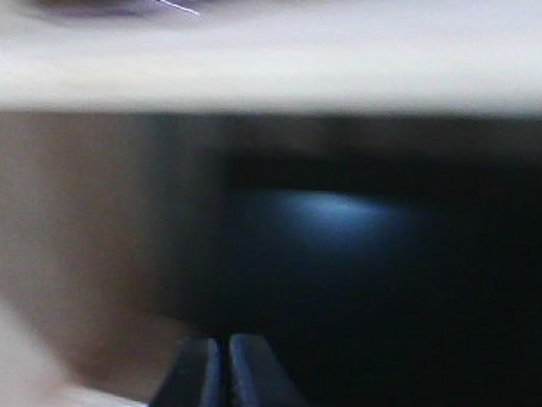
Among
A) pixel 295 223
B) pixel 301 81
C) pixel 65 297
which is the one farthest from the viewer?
pixel 65 297

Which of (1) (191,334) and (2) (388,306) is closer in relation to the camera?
(2) (388,306)

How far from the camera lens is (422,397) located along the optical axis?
513 millimetres

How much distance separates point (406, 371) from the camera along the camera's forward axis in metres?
0.519

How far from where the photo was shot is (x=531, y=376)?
485 millimetres

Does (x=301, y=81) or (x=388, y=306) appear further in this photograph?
(x=388, y=306)

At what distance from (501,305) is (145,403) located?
0.293 metres

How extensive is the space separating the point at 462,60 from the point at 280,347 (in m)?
0.378

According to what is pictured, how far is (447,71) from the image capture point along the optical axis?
0.742 ft

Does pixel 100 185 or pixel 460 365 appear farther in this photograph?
pixel 100 185

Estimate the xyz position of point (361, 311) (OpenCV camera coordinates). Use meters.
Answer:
(0.065, 0.079, 0.537)

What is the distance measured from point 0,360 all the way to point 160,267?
0.211 m

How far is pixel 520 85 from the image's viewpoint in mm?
220

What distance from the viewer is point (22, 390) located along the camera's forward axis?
1.985 ft

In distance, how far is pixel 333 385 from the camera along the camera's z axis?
543mm

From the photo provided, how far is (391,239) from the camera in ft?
1.737

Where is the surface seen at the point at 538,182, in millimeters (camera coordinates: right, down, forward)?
(173, -14, 490)

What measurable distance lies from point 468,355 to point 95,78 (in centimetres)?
33.4

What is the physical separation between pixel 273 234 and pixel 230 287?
56 mm

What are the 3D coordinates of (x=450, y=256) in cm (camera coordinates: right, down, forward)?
(12.3, 3.7, 51.1)

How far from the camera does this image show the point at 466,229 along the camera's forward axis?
507 millimetres

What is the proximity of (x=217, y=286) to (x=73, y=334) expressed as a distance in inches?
6.55

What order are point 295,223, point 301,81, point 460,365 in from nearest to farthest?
point 301,81 → point 460,365 → point 295,223
